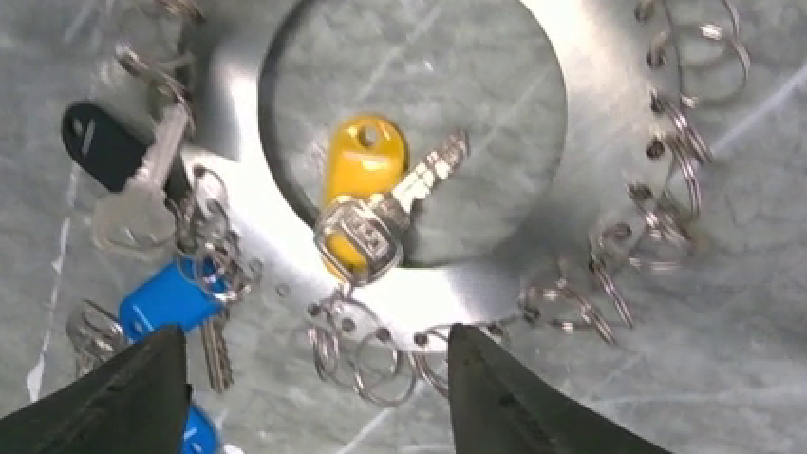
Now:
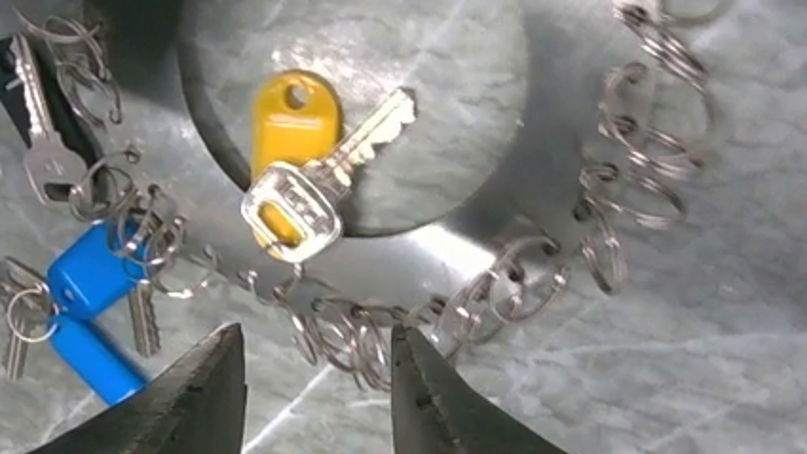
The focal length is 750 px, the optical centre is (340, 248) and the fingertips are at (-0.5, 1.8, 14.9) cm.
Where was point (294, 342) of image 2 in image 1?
[353, 386]
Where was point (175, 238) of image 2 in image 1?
[250, 281]
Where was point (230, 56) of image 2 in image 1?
[319, 126]
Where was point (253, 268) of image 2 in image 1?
[318, 304]
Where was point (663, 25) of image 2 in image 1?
[683, 110]
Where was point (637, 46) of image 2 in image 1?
[658, 127]
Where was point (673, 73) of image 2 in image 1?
[687, 151]
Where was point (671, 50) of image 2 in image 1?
[687, 132]
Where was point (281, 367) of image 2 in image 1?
[339, 412]
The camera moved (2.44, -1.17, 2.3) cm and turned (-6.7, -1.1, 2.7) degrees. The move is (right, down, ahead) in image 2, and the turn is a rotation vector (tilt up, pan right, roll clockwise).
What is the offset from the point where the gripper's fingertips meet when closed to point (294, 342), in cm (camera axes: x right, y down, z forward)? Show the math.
Same point in image 1: (353, 386)
Lens distortion: small
Corrected for the turn = (353, 386) rotated by (6.7, 1.1, -2.7) degrees = (371, 296)
Shift in x = 371 - 294 = 77 px
Pixels from centre = 371 - 340 = 31 px
Depth = (focal length × move right - pixels from centre × move ahead) / shift = (750 × 2.44 - 31 × 2.3) / 77 = (1830 - 71.3) / 77 = 1758.7 / 77 = 22.8 cm
Right of the camera = (x - centre x) × depth / focal length = (294 - 340) × 22.8 / 750 = -1.4 cm
Down from the camera = (y - centre y) × depth / focal length = (342 - 248) × 22.8 / 750 = 2.9 cm
Offset = (right, down, depth) - fingertips = (-1.4, 2.9, 22.8) - (-0.5, 1.8, 14.9) = (-0.9, 1.1, 7.9) cm
Would the fingertips close on that exact spot? no
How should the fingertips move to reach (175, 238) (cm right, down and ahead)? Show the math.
Same point in image 1: (250, 281)
Lens distortion: small
Corrected for the turn = (250, 281) rotated by (6.7, 1.1, -2.7) degrees = (264, 197)
Shift in x = 264 - 175 = 89 px
Pixels from centre = 264 - 340 = -76 px
Depth = (focal length × move right - pixels from centre × move ahead) / shift = (750 × 2.44 - (-76) × 2.3) / 89 = (1830 - (-174.8)) / 89 = 2004.8 / 89 = 22.5 cm
Right of the camera = (x - centre x) × depth / focal length = (175 - 340) × 22.5 / 750 = -5.0 cm
Down from the camera = (y - centre y) × depth / focal length = (238 - 248) × 22.5 / 750 = -0.3 cm
Offset = (right, down, depth) - fingertips = (-5.0, -0.3, 22.5) - (-0.5, 1.8, 14.9) = (-4.5, -2.1, 7.6) cm
Would the fingertips close on that exact spot? no
